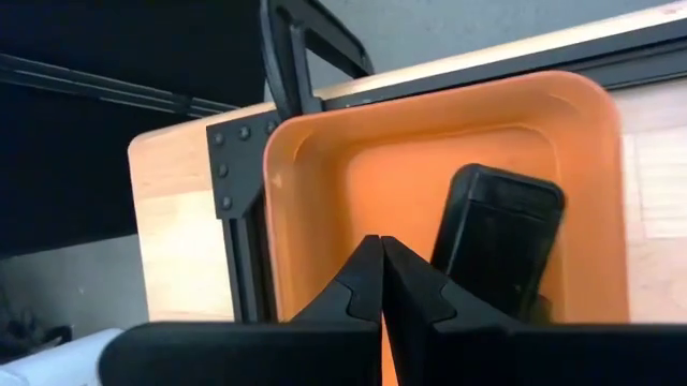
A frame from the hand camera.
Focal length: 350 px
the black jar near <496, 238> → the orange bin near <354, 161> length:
10cm
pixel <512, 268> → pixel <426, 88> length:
9cm
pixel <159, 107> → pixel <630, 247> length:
91cm
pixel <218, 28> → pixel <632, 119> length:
99cm
